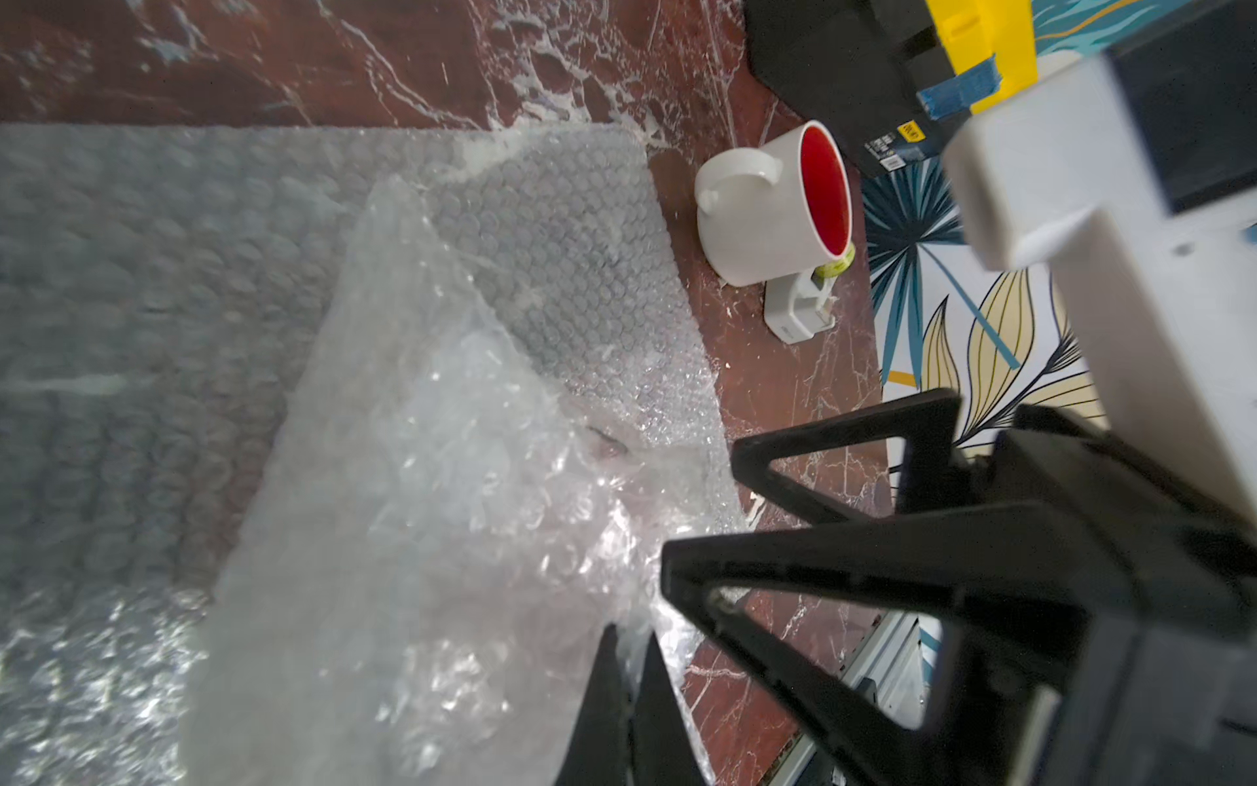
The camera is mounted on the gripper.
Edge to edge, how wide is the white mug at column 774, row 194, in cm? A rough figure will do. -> It's about 11 cm across.
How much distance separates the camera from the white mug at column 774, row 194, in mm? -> Maybe 273 mm.
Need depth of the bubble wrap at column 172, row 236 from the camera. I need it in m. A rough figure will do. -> Its depth is about 0.13 m.
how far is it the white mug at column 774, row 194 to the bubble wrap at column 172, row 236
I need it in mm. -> About 278 mm, straight-line.
